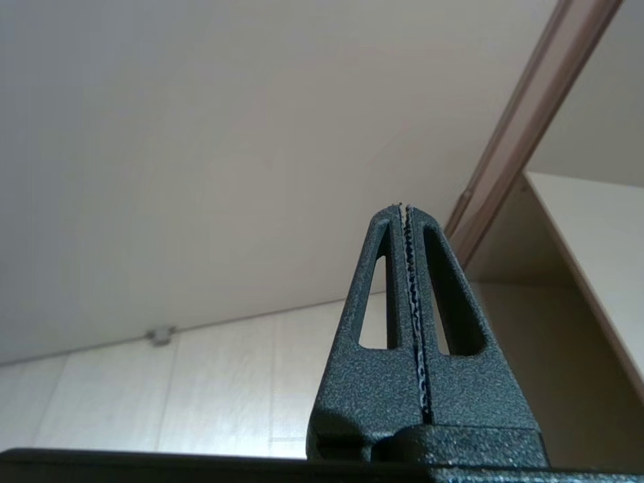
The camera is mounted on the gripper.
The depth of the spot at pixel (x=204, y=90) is 55cm.
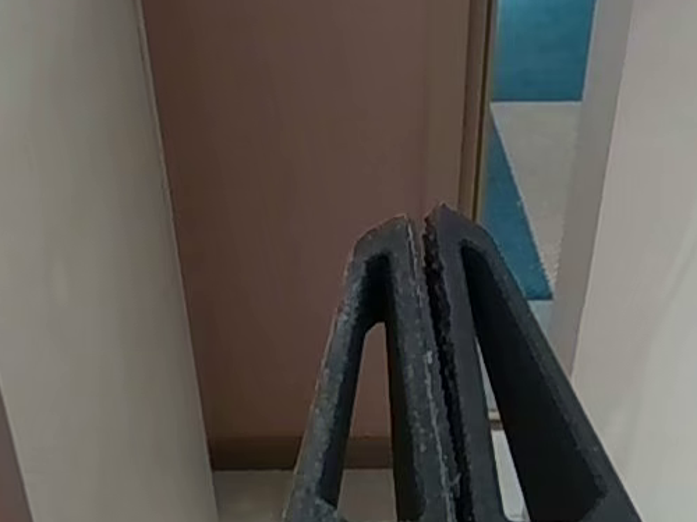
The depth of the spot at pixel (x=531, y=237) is 150cm.
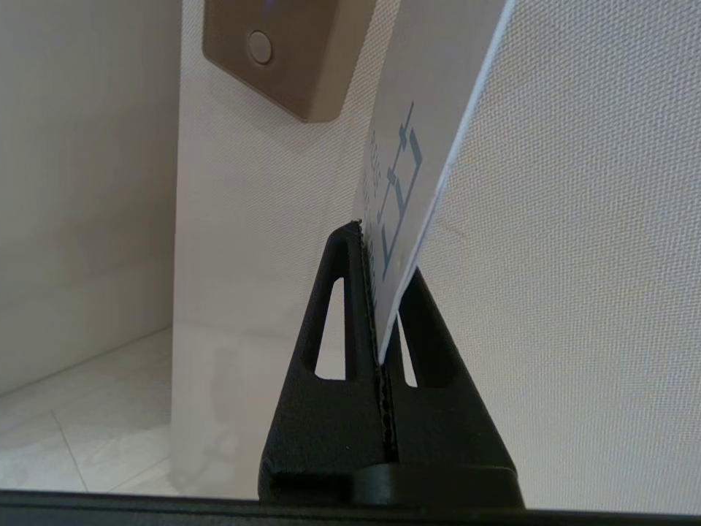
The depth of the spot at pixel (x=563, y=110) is 17cm.
